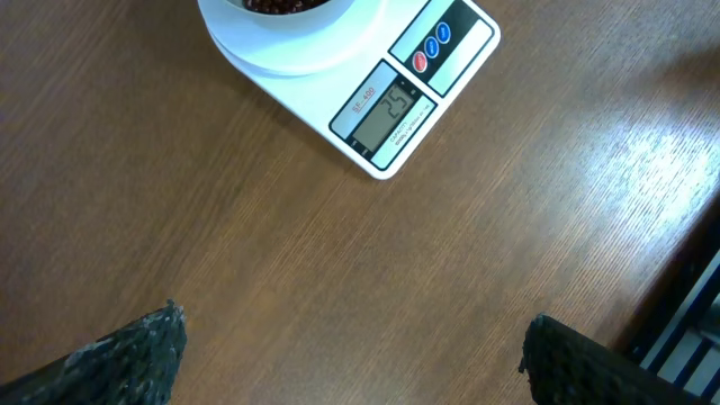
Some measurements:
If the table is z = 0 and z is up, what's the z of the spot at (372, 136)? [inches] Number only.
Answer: 0.7
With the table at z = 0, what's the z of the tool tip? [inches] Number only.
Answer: 7.8
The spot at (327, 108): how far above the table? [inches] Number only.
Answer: 0.9
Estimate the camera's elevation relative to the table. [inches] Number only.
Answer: 11.6
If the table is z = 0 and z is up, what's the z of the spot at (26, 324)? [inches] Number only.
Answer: 0.0
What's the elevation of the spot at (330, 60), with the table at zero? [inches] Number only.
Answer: 1.3
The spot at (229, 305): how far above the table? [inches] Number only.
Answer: 0.0
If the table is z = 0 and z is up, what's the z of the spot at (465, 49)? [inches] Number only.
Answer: 0.7
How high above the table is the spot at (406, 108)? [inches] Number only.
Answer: 0.7
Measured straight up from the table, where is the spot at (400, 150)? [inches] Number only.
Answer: 0.6
